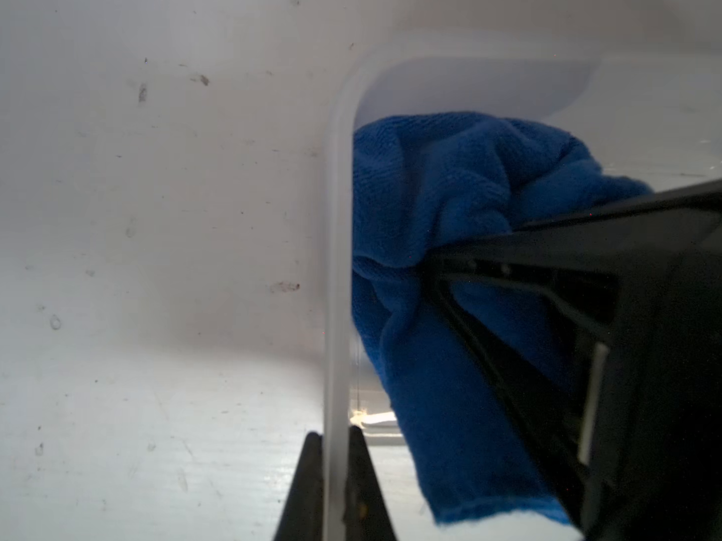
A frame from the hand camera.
d(point (424, 333), the cloth near (446, 211)): 36 mm
foreground pick, the cloth near (446, 211) vs point (244, 450): The cloth near (446, 211)
depth at point (172, 226): 130 mm
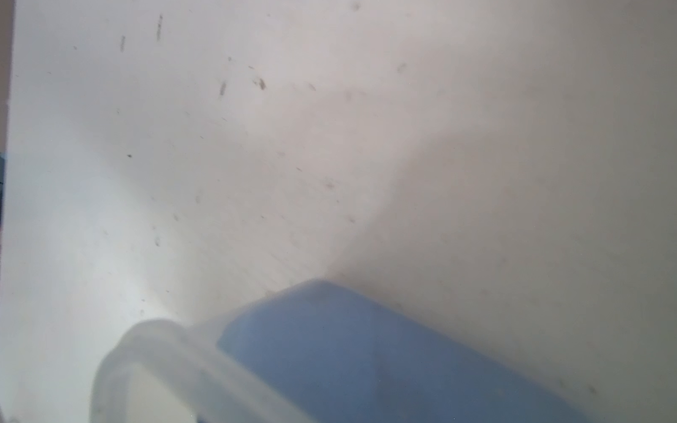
d(the cloth near (368, 373), point (499, 123)): 76 mm
foreground pick, point (314, 106) vs the cloth near (368, 373): The cloth near (368, 373)
depth at point (614, 307): 66 mm
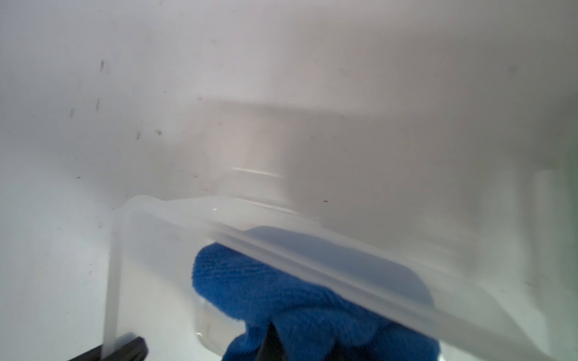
d(the bunched blue cloth near (286, 294), point (141, 121)): 213 mm
foreground pick, point (489, 12) vs the bunched blue cloth near (286, 294): The bunched blue cloth near (286, 294)
depth at point (107, 18): 232 mm
